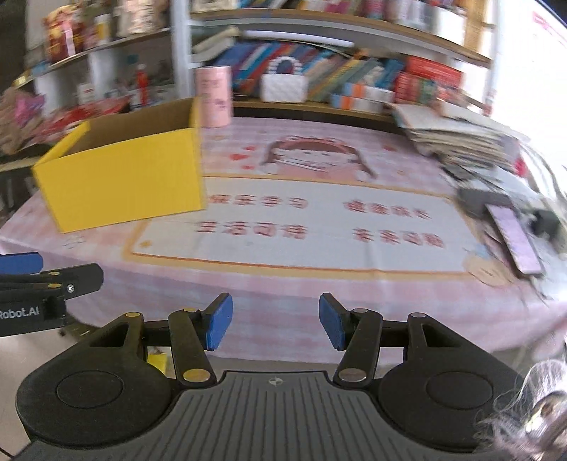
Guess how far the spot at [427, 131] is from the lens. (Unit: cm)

That's 50 centimeters.

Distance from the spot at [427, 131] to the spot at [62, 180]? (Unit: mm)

Just about 694 millimeters.

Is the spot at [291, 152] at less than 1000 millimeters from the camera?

yes

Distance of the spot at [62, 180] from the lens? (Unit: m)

About 0.26 meters from the camera.

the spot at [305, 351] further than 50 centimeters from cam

no

